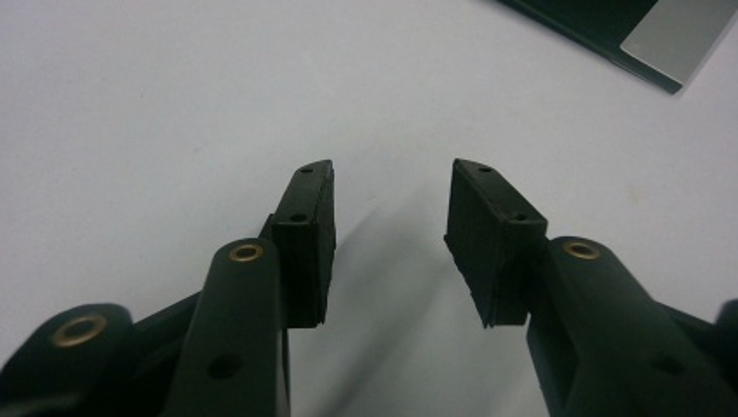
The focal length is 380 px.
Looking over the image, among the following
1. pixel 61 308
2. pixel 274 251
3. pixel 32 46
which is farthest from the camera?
pixel 32 46

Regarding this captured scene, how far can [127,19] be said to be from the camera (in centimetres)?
16.9

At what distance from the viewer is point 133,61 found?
155 mm

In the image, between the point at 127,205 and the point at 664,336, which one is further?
the point at 127,205

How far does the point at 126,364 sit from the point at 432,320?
0.076m

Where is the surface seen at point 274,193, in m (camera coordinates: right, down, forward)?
(-0.032, -0.005, 0.126)

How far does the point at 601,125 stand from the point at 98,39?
0.697 ft

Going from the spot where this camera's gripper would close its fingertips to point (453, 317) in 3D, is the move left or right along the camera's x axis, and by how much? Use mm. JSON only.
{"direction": "right", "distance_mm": 19}

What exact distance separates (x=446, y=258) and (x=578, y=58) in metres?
0.119

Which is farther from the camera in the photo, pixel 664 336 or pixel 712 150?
pixel 712 150

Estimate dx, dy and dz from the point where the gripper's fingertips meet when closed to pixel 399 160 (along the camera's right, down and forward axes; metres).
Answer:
(0.006, -0.013, 0.028)

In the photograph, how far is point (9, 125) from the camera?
136mm

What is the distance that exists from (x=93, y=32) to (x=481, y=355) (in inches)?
7.91

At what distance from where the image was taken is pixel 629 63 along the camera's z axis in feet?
0.541

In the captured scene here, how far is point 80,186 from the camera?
0.408ft

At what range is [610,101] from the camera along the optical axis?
0.154 m

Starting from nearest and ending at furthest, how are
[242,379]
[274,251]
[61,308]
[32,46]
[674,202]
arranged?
[242,379], [274,251], [61,308], [674,202], [32,46]

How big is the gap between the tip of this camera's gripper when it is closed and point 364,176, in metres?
0.025

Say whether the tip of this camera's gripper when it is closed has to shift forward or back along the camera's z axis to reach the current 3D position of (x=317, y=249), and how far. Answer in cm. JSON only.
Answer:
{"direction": "back", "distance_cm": 2.8}

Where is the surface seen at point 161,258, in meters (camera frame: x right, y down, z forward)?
(-0.063, 0.015, 0.113)

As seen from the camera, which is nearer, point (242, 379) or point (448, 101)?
point (242, 379)

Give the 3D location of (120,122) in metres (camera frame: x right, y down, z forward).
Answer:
(-0.092, -0.032, 0.139)

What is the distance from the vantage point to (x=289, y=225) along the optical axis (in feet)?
0.251

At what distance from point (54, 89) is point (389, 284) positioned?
0.149 m

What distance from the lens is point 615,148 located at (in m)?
0.142

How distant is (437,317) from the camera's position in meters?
0.108
